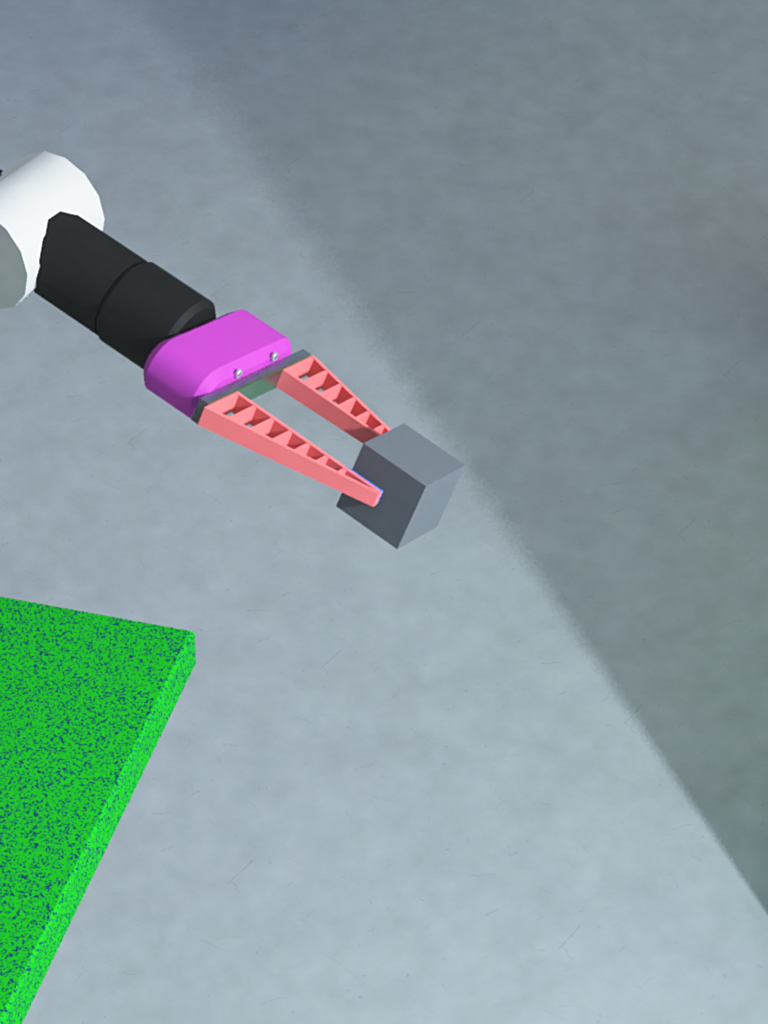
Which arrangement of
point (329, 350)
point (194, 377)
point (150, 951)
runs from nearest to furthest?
point (194, 377)
point (150, 951)
point (329, 350)

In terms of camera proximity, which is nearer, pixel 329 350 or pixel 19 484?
pixel 19 484

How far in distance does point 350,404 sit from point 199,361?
0.09 m

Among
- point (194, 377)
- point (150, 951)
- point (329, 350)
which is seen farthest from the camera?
point (329, 350)

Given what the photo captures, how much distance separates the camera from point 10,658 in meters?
1.72

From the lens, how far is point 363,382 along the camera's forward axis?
11.587 ft

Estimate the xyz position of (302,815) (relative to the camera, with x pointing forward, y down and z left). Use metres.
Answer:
(2.903, 0.320, 0.086)

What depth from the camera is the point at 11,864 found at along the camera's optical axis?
1574mm

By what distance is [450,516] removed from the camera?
10.867 ft

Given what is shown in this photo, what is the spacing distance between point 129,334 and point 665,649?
1808 millimetres

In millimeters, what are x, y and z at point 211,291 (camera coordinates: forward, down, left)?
(3695, -296, 231)

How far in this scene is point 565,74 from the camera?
13.718 ft

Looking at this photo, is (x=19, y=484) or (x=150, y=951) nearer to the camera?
(x=150, y=951)

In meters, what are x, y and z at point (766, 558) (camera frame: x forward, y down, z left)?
(3.256, 0.055, -0.452)

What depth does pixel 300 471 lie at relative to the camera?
4.415 ft

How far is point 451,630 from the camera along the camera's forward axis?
3.14 metres

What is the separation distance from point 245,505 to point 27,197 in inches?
75.67

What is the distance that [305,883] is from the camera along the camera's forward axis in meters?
2.82

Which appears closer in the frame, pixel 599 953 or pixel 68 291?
pixel 68 291

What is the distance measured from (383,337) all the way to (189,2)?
98.5 cm

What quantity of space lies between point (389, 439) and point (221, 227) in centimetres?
250.4

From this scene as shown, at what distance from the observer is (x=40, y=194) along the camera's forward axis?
1.41 meters

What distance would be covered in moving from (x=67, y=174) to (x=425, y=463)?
0.25 metres
